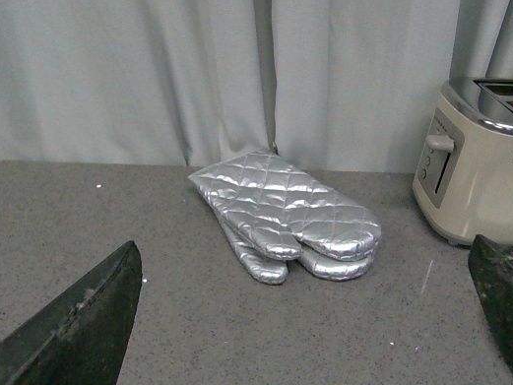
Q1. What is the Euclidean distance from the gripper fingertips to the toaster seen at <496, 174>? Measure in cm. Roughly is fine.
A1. Around 44 centimetres to the toaster seen at <496, 174>.

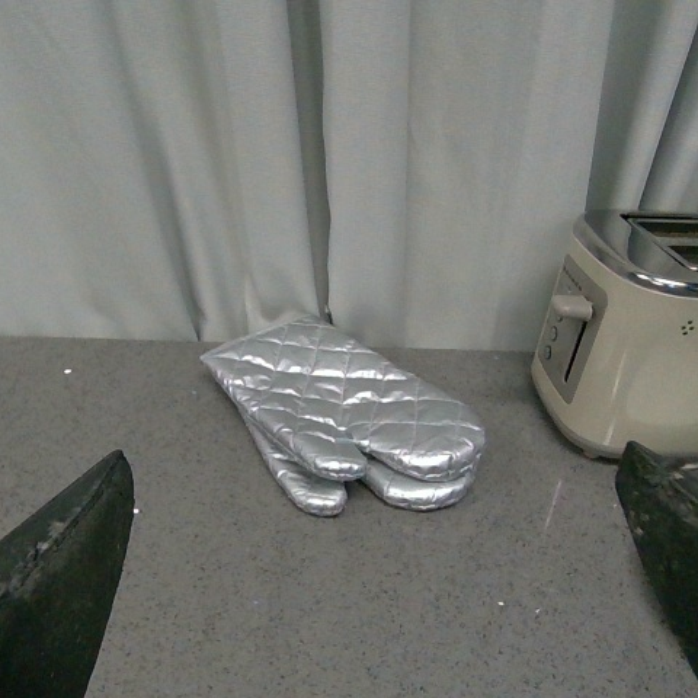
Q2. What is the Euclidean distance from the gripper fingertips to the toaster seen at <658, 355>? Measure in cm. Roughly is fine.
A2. Around 44 centimetres to the toaster seen at <658, 355>.

